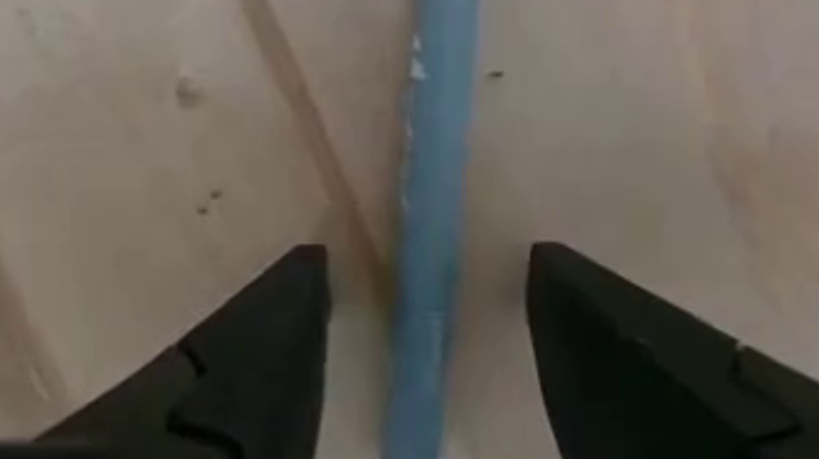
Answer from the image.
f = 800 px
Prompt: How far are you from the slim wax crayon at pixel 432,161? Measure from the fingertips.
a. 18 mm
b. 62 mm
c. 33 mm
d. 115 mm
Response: a. 18 mm

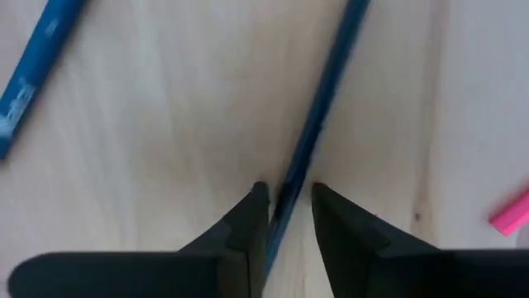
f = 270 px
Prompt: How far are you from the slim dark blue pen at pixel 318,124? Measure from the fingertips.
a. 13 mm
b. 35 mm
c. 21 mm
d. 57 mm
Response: b. 35 mm

